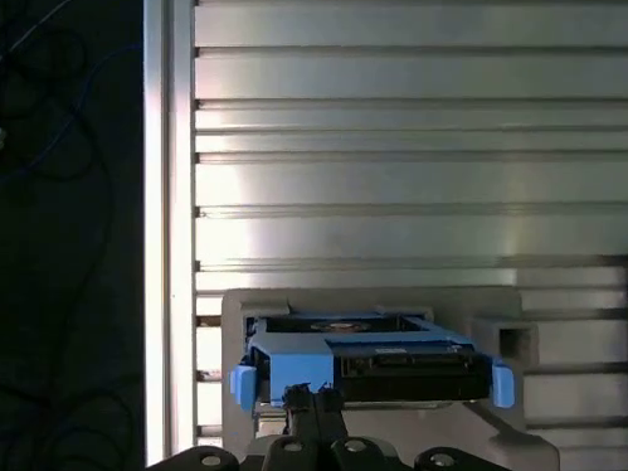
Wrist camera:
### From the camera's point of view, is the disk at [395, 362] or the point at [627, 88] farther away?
the point at [627, 88]

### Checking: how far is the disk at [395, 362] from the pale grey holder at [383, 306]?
around 14 centimetres

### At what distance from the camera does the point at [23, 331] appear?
around 110 centimetres

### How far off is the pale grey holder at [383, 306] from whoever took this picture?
around 36 centimetres

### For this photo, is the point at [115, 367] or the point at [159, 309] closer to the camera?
the point at [159, 309]

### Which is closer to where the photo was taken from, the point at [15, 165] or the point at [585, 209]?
the point at [585, 209]

